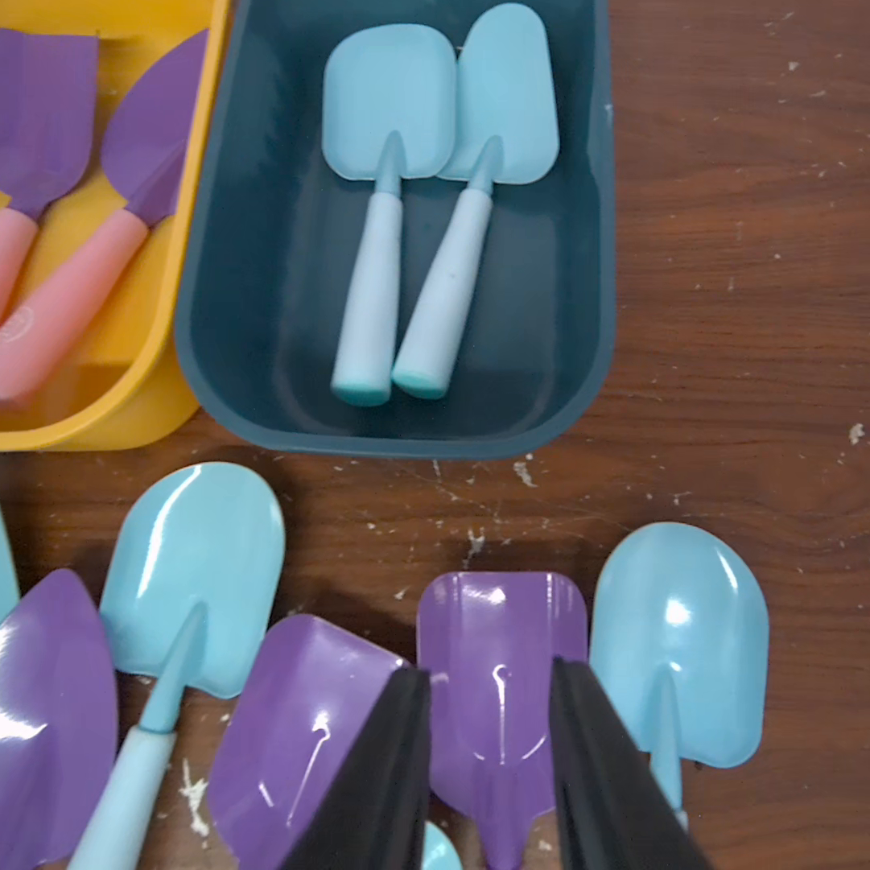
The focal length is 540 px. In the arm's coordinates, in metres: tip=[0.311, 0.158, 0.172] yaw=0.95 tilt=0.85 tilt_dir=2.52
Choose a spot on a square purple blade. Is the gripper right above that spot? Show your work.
Square purple blade: at (497, 632)
Going straight down, the gripper lands at: (481, 657)
Offset right in the image ≈ 0.007 m
Offset up in the image ≈ 0.009 m
Image right, in the arm's axes = (cos(yaw), sin(yaw)) = (cos(0.95), sin(0.95)) = (0.582, 0.813)
Image up, in the arm's axes = (-sin(yaw), cos(yaw)) = (-0.813, 0.582)
Move = offset right · image right + offset up · image up = 0.007 · (0.582, 0.813) + 0.009 · (-0.813, 0.582) = (-0.003, 0.011) m
Goal = tip + move = (0.311, 0.158) + (-0.003, 0.011) = (0.308, 0.169) m
Length of the move = √((-0.003)² + 0.011²) = 0.011 m
Lined up (within 0.02 m)? 0.011 < 0.02, so yes
